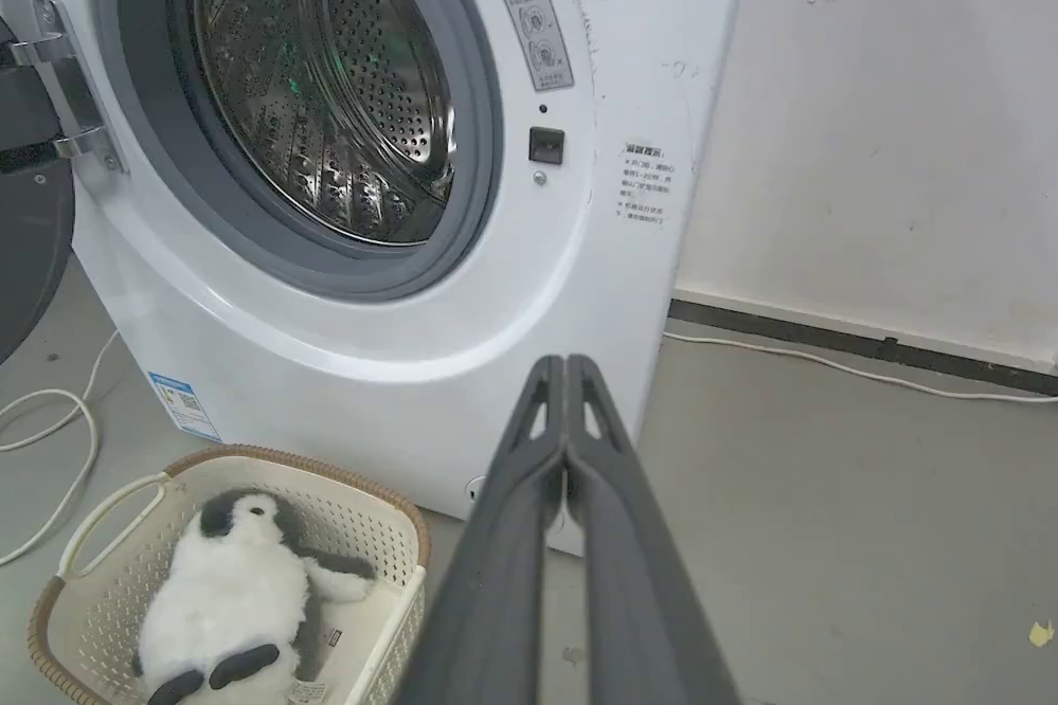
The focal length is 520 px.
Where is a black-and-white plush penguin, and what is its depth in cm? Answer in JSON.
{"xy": [228, 645], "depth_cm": 41.9}
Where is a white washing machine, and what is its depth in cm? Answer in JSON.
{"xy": [298, 256], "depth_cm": 48.6}
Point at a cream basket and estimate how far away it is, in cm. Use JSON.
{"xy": [359, 518], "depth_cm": 53.7}
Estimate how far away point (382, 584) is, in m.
0.573
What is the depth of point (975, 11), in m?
0.605
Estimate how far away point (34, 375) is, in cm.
82.9
